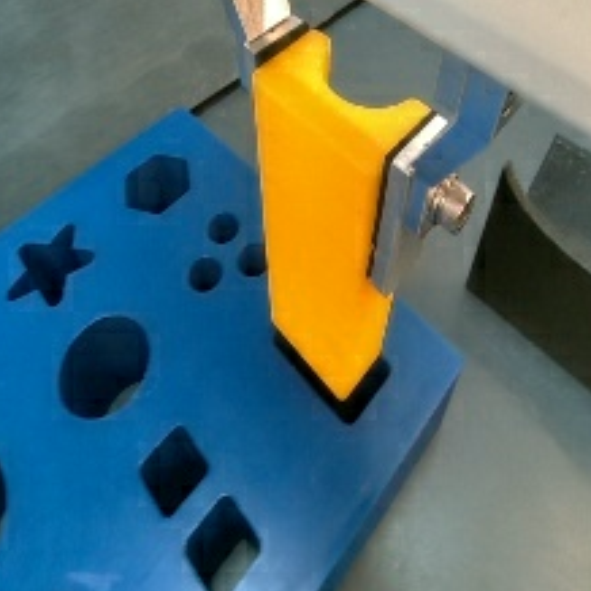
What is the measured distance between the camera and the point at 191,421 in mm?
185

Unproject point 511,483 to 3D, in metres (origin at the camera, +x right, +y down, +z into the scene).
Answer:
(0.110, 0.072, 0.214)

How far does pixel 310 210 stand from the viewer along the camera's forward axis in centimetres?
13.3

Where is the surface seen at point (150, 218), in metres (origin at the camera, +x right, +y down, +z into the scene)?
(-0.084, -0.033, 0.246)

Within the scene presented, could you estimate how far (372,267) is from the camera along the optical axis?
12.9 cm

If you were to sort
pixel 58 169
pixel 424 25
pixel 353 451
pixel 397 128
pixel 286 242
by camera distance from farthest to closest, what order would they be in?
pixel 58 169 > pixel 353 451 > pixel 286 242 > pixel 397 128 > pixel 424 25

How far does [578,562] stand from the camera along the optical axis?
0.195 meters

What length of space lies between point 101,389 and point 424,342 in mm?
171

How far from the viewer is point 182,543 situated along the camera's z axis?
0.531ft

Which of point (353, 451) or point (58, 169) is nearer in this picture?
point (353, 451)

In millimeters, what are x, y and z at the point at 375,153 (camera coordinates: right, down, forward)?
(21, -27, 108)

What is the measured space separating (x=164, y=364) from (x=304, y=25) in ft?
0.419

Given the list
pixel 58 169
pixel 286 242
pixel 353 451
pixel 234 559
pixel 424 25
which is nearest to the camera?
pixel 424 25

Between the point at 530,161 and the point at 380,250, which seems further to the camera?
the point at 530,161

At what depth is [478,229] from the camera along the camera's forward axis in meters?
0.297

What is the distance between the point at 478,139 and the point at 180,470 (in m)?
0.169

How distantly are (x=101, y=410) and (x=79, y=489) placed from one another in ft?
0.218

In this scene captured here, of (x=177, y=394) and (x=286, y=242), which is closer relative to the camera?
(x=286, y=242)

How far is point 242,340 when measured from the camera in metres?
0.204

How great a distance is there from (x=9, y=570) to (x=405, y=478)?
168 millimetres

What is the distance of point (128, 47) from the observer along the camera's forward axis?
342mm

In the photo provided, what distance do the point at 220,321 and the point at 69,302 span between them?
81 mm

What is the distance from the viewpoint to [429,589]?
0.634 feet
